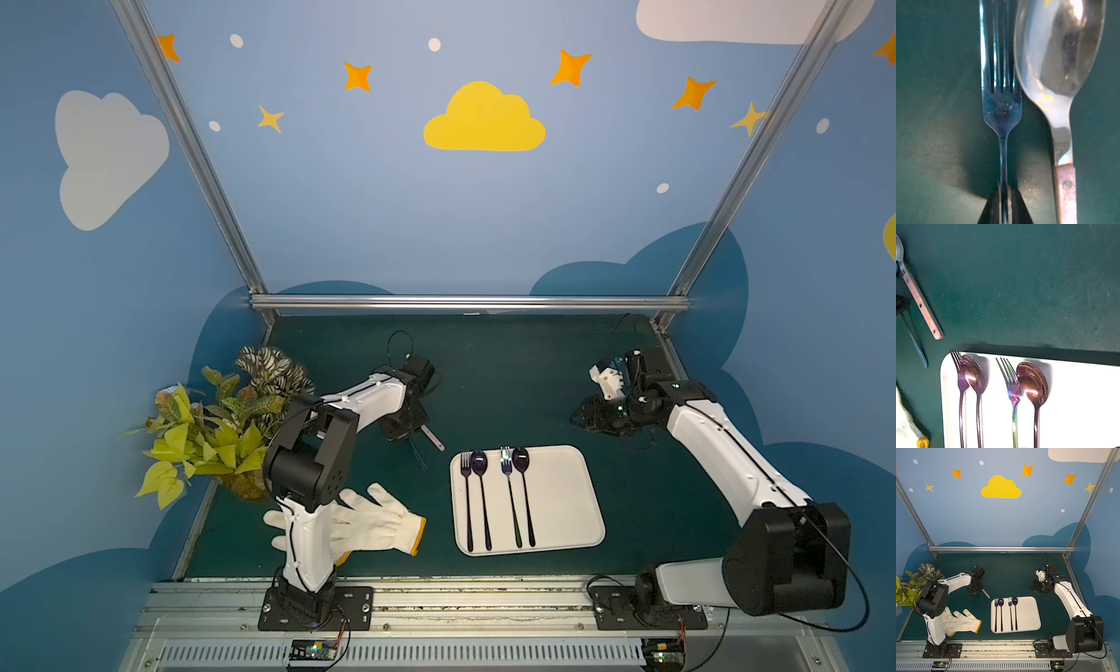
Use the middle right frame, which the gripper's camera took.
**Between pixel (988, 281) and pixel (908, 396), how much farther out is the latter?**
5.5 inches

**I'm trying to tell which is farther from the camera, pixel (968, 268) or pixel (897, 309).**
pixel (897, 309)

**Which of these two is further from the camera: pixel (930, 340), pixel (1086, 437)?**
pixel (930, 340)

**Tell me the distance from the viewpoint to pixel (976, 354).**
12.6 inches

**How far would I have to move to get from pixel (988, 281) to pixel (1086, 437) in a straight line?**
8.5 inches

